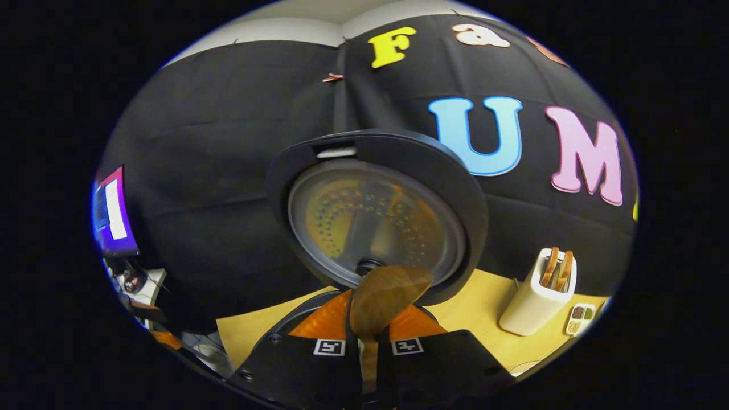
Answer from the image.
Tell me how much more distant point (250, 200) is than point (451, 103). [centimeters]
=> 22.5 cm
From this vantage point, how far off is point (258, 274) (centimeters)?
=> 81.5 cm
Quick one: point (505, 210) or point (477, 288), which is farther out from the camera?
=> point (505, 210)
If I'm looking through this camera, how far away is point (326, 111) (centimeters)?
=> 93.1 cm
So how far away from us is point (406, 342) in this picture (centimeters)?
=> 6.2 cm
I'd like to know the distance between point (326, 111) and point (477, 288). [centimeters]
=> 121.9 cm
What's the as-the-crow-flies distance from point (250, 200) to point (505, 210) (centimeters)?
=> 111.0 cm
